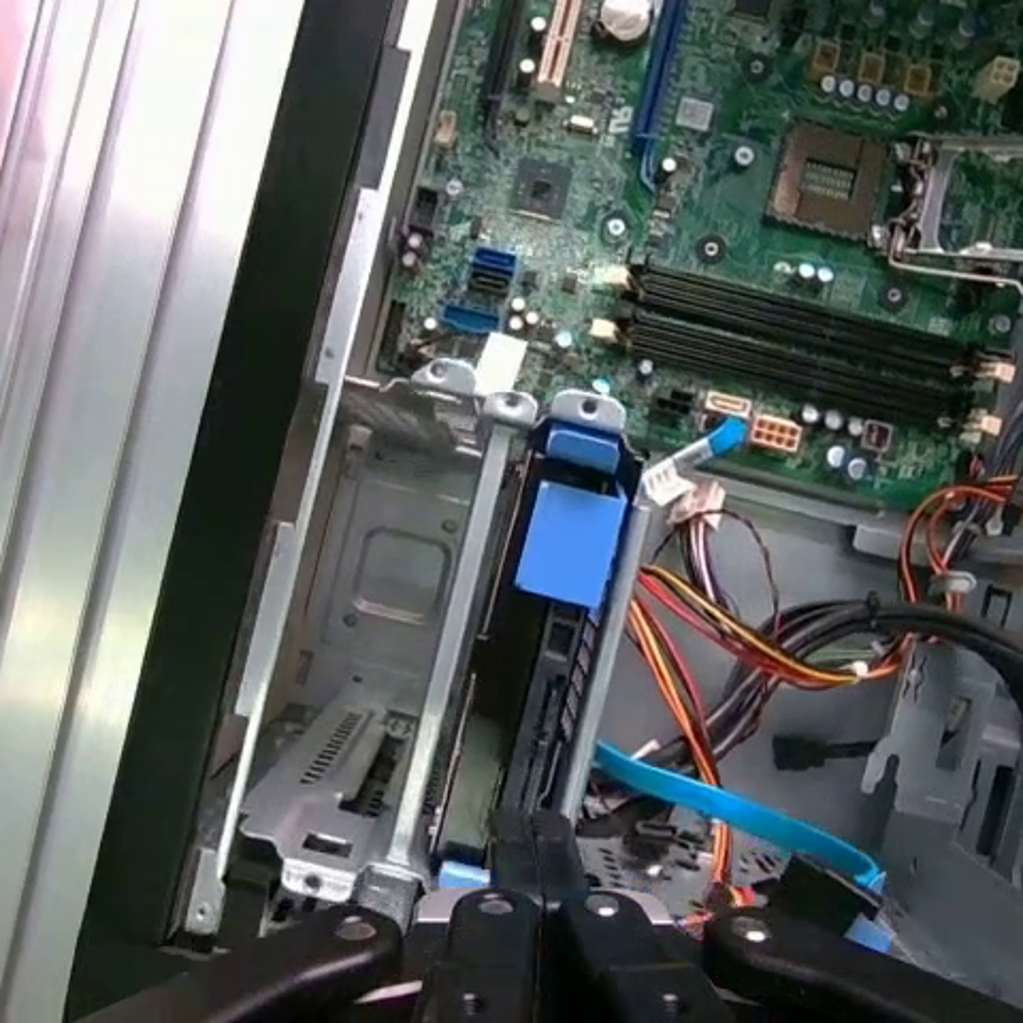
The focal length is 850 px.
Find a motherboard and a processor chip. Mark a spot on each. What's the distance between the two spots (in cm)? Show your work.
Motherboard: at (674, 192), depth ≈ 33.6 cm
Processor chip: at (830, 180), depth ≈ 33.4 cm
Offset across the image ≈ 6.2 cm
Depth offset = 33.6 − 33.4 = 0.2 cm
Straight-line distance = √(offset across the image² + depth offset²) = √(6.2² + 0.2²) = 6.2 cm
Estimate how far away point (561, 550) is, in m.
0.198
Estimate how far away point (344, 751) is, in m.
0.283
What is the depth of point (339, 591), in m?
0.354
